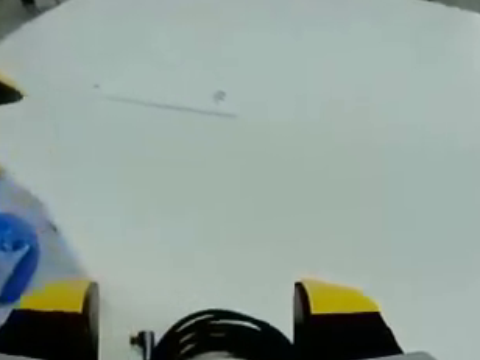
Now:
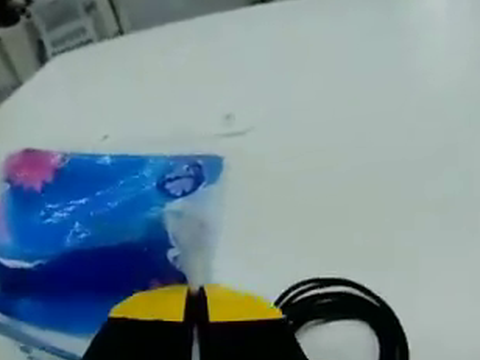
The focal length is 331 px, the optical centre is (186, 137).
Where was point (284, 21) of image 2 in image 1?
[325, 6]
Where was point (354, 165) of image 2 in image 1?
[332, 191]
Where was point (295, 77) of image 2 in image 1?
[309, 69]
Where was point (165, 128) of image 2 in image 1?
[156, 90]
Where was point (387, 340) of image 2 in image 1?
out of view
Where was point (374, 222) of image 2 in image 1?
[327, 265]
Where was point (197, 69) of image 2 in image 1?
[213, 34]
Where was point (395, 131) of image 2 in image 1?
[393, 165]
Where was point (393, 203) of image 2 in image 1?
[357, 250]
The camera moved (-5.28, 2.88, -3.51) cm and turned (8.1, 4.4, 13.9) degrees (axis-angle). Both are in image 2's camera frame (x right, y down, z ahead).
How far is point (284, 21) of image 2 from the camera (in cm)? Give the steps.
Match in image 1: (325, 6)
Lens distortion: too large to triangulate
Estimated depth ≈ 73.0 cm
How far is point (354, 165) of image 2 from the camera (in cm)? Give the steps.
Match in image 1: (332, 191)
Lens distortion: too large to triangulate
Estimated depth ≈ 32.3 cm
